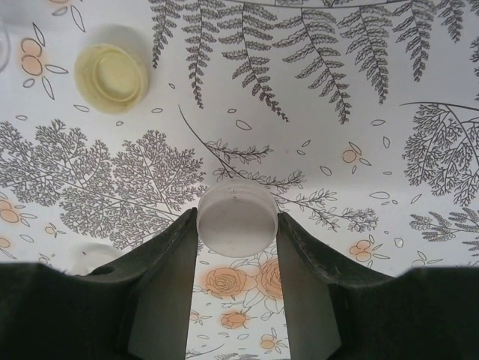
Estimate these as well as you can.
Relative to the pale yellow cap seen at column 112, row 75, the gripper is on the right.
Which way the whitish cap seen at column 237, row 216 moves to reach the pale yellow cap seen at column 112, row 75, left or right in the image: left.
Looking at the image, the pale yellow cap seen at column 112, row 75 is positioned relative to the whitish cap seen at column 237, row 216 in this vertical direction: up.
